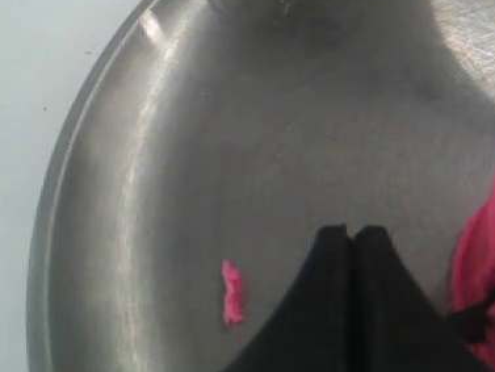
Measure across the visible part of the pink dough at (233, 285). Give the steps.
Physical size ≈ 1.3 cm
Edge pixels: (233, 264), (234, 323)
Size in pixels = √((234 − 233)² + (323 − 264)²) = 59 px
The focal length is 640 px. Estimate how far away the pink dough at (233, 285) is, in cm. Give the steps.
Depth = focal length × physical size / size in pixels = 640 × 1.3 / 59 = 14.1 cm
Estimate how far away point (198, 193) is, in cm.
16.1
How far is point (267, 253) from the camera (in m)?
0.153
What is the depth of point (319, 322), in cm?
8.4
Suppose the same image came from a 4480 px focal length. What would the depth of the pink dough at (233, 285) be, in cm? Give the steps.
Depth = focal length × physical size / size in pixels = 4480 × 1.3 / 59 = 98.7 cm
